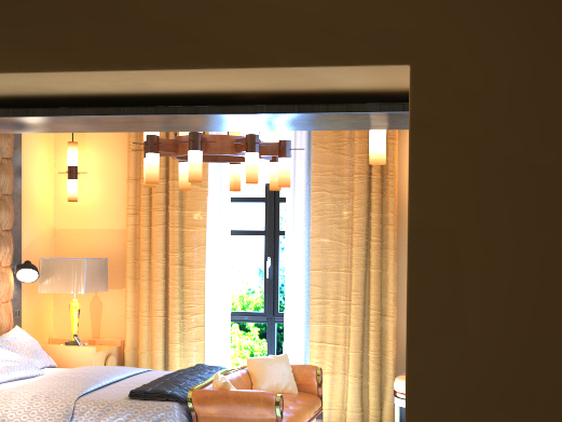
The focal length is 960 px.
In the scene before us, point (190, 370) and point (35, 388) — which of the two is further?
point (190, 370)

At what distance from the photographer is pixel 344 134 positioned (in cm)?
824

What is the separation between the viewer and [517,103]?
3.39m

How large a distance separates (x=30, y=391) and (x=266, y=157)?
7.47ft

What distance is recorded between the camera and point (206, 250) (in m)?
8.46

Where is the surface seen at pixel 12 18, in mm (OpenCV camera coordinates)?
(-1034, -737, 3817)

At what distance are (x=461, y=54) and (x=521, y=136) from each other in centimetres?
36

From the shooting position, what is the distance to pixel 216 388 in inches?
245

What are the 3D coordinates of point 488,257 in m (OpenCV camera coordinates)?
(0.74, 0.17, 3.38)

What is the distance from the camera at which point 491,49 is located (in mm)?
3413

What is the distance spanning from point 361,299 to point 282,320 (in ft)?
3.09

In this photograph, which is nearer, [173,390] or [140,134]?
[173,390]

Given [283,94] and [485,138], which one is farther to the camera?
[283,94]

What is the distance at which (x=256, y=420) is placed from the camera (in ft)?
20.0

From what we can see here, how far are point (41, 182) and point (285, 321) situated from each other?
2521 millimetres

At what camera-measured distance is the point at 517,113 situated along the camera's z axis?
3.38 metres

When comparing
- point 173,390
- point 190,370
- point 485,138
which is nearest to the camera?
point 485,138

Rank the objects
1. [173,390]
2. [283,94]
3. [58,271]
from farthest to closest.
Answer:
[58,271] → [173,390] → [283,94]

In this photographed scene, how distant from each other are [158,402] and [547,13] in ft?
12.5

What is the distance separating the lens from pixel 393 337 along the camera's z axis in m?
8.01

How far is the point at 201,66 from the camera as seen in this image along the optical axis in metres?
3.64

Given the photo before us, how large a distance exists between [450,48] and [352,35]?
36 centimetres

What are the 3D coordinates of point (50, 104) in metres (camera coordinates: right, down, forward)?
(-1.08, -0.50, 4.61)
